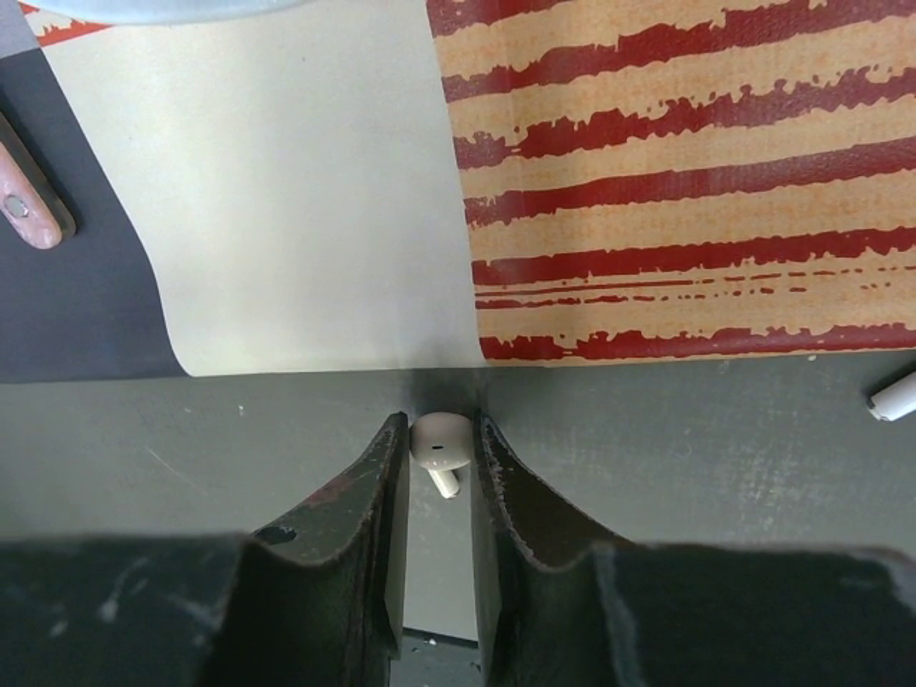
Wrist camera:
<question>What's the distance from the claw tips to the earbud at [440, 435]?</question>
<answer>0.6 cm</answer>
